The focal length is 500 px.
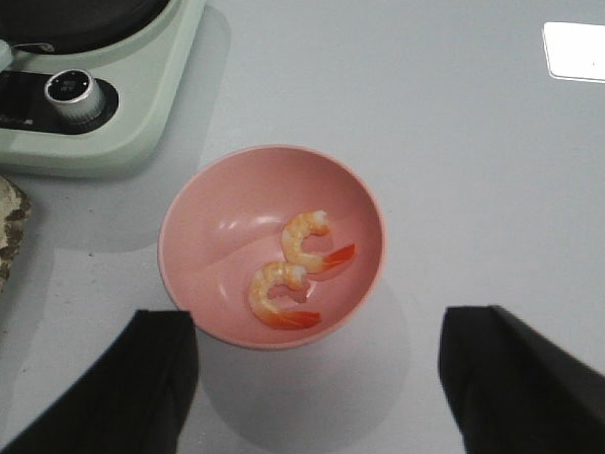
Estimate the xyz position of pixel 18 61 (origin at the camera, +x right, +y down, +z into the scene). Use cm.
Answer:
(-20.8, -12.2, 36.8)

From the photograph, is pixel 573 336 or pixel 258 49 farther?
pixel 258 49

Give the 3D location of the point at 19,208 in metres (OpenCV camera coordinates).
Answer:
(-0.186, -0.013, 0.334)

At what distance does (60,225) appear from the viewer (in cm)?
37.1

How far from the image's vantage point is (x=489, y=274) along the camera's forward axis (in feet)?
1.140

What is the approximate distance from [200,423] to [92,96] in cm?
21.9

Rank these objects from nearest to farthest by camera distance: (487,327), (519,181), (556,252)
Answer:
(487,327) < (556,252) < (519,181)

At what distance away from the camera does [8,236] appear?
322 millimetres

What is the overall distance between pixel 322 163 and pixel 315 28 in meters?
0.201

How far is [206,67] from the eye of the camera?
443mm

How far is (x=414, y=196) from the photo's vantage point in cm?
37.8

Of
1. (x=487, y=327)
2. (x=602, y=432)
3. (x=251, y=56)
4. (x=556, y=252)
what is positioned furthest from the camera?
(x=251, y=56)

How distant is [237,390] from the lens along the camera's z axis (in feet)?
1.036

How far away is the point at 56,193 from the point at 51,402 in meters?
0.154

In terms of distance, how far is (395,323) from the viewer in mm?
333

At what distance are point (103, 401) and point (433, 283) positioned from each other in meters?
0.290

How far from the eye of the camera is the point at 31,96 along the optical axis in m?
0.350

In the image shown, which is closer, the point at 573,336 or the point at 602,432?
the point at 602,432

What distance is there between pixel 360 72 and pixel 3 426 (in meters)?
0.369

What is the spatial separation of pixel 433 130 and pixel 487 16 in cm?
15.2

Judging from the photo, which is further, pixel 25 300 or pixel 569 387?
pixel 25 300

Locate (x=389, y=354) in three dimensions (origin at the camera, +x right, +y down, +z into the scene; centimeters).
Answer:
(5.6, 8.1, 32.4)

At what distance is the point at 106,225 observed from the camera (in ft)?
1.215
